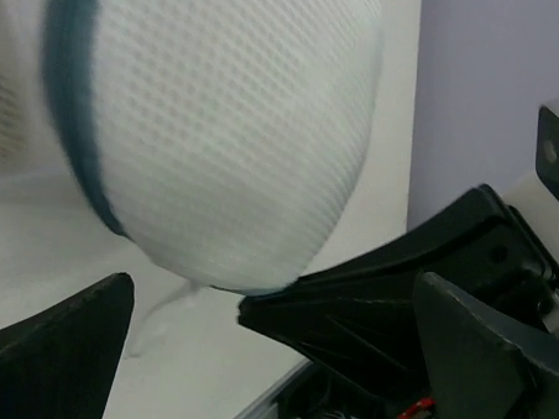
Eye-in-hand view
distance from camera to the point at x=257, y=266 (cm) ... 18.4
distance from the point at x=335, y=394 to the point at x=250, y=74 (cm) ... 45.8
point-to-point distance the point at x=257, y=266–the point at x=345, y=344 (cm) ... 6.7
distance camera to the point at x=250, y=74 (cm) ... 14.8
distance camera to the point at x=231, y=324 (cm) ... 40.8
